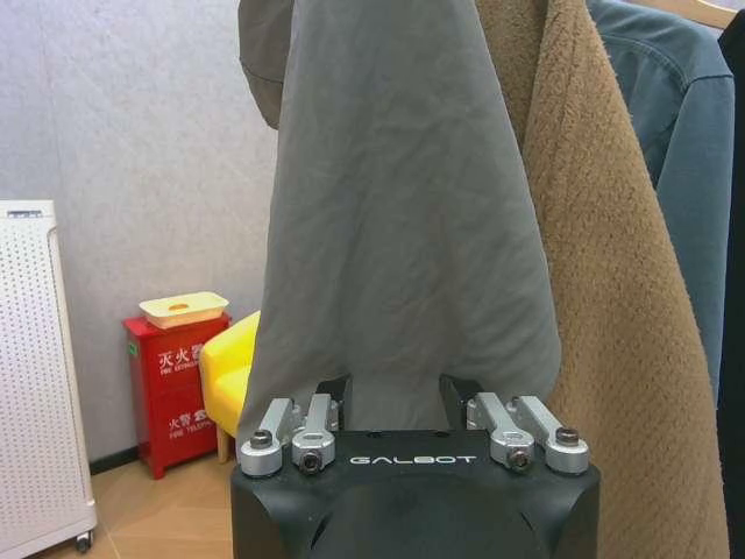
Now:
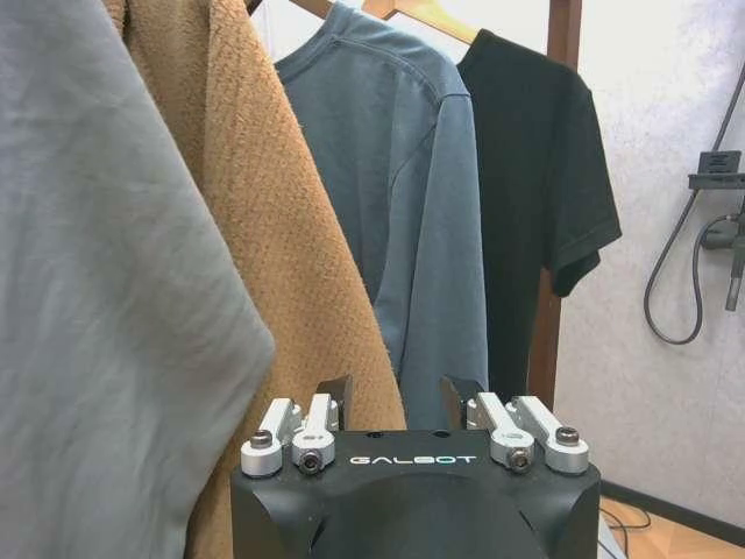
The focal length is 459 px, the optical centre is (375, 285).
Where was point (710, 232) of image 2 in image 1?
out of view
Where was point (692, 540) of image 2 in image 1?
out of view
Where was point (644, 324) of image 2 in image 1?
out of view
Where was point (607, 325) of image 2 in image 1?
out of view
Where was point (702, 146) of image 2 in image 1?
out of view
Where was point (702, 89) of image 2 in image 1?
out of view
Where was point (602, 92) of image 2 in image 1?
out of view
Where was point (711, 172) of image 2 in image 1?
out of view
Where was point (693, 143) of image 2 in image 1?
out of view
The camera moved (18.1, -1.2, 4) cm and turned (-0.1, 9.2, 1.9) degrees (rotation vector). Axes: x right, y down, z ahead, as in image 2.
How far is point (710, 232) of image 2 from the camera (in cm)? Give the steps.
Same point in image 1: out of view, so can't triangulate
Estimated depth ≈ 129.2 cm
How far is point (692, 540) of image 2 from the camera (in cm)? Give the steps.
Same point in image 1: out of view, so can't triangulate
Estimated depth ≈ 142.0 cm
